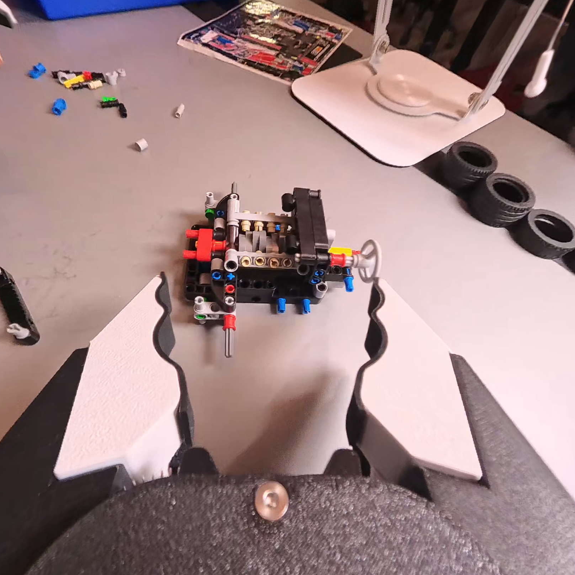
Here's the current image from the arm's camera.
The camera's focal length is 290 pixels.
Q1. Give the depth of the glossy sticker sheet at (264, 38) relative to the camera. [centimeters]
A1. Maybe 38.6 centimeters.

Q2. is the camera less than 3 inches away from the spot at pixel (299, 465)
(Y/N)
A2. N

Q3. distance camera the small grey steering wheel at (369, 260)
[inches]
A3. 6.1 inches.

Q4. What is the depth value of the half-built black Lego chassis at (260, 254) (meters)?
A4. About 0.163 meters from the camera.

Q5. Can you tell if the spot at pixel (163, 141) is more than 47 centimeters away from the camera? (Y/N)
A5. N

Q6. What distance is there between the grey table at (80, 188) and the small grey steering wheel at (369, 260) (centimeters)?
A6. About 21.9 centimeters apart.

